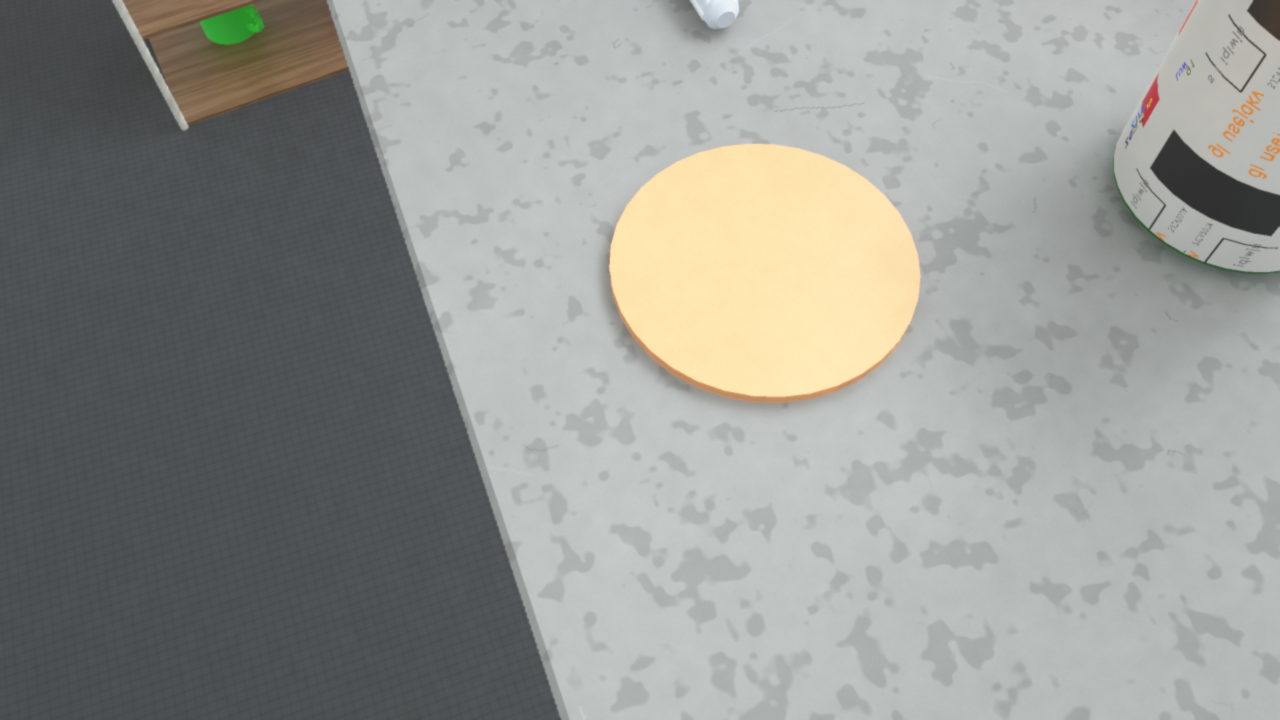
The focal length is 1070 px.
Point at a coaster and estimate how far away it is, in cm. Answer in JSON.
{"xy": [764, 273], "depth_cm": 33.7}
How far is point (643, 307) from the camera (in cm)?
33.0
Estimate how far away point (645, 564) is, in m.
0.292
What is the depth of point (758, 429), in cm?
31.3
